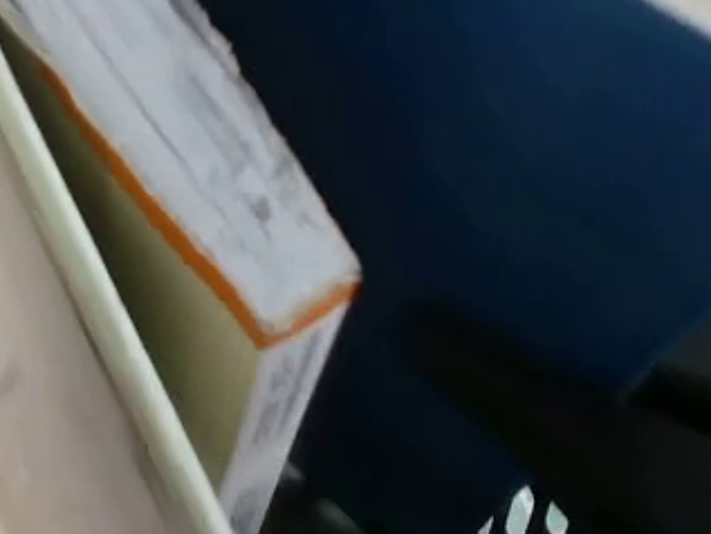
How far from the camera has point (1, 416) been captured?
0.13 m

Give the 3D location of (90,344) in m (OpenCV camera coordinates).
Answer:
(-0.026, 0.008, 0.134)

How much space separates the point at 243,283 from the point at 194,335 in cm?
1.9

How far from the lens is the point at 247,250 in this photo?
0.485 ft

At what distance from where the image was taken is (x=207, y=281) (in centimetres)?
15.0

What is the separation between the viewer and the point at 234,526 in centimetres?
22.9

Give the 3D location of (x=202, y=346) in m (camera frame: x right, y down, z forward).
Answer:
(-0.018, 0.010, 0.163)

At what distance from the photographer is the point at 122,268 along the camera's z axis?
0.17m

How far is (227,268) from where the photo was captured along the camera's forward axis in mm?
147

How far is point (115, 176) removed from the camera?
0.502ft

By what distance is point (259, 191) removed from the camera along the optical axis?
5.93 inches

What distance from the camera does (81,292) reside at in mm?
134

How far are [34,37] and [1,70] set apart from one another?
0.047 feet

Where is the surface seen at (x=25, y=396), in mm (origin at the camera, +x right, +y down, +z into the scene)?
(-32, 12, 130)
